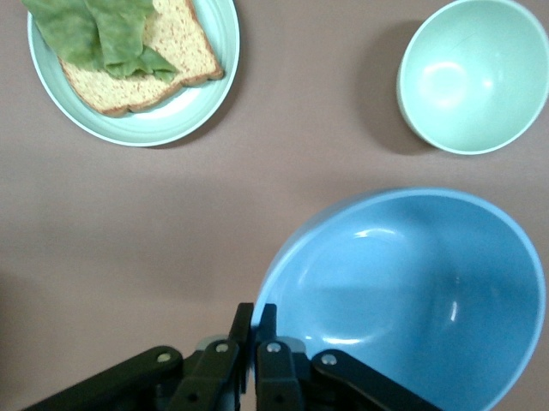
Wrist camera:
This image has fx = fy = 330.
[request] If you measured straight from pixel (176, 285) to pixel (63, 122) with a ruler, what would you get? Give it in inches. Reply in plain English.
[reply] Pixel (176, 285) and pixel (63, 122) are 8.4 inches apart.
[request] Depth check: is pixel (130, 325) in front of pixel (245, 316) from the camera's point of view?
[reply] No.
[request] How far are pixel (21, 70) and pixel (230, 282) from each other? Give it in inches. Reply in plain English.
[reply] A straight line from pixel (21, 70) to pixel (230, 282) would be 12.3 inches long.
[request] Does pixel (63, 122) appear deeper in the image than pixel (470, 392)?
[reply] Yes.
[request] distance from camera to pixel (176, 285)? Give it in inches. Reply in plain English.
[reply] The scene depth at pixel (176, 285) is 15.0 inches.
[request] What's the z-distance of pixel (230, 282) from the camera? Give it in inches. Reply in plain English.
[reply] Seen from the camera, pixel (230, 282) lies at a depth of 15.0 inches.
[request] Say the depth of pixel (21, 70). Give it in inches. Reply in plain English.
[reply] From the viewpoint of this photo, pixel (21, 70) is 13.5 inches away.
